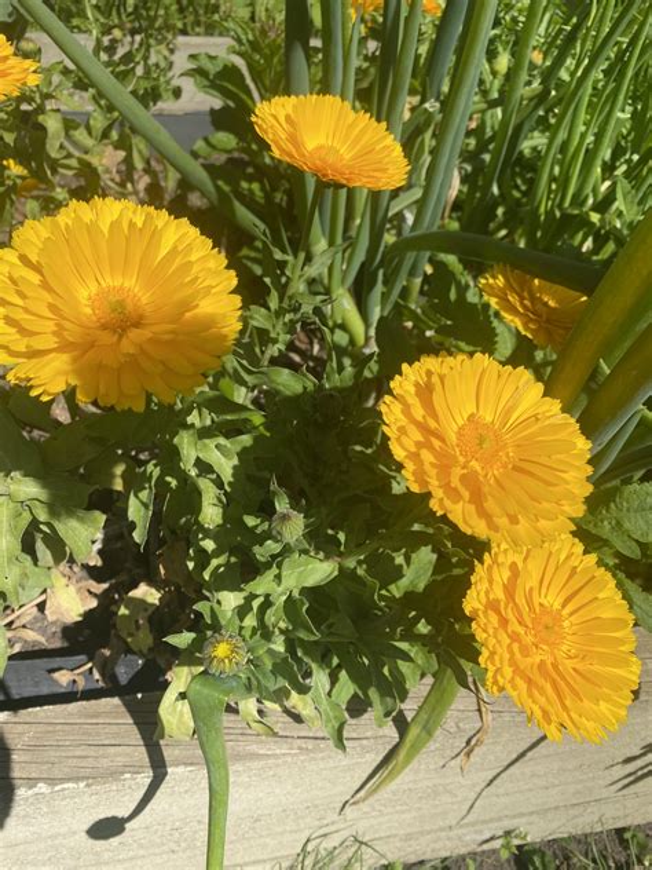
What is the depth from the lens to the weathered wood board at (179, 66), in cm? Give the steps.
Edges: (31, 37), (232, 42)
True span across the view ≈ 23.2 cm
Apparent span = sqrt((232 - 31)^2 + (42 - 37)^2) = 201 px
Focal length ≈ 720 px
Distance from the camera = focal length * true span / apparent span = 720 * 23.2 / 201 = 83.1 cm
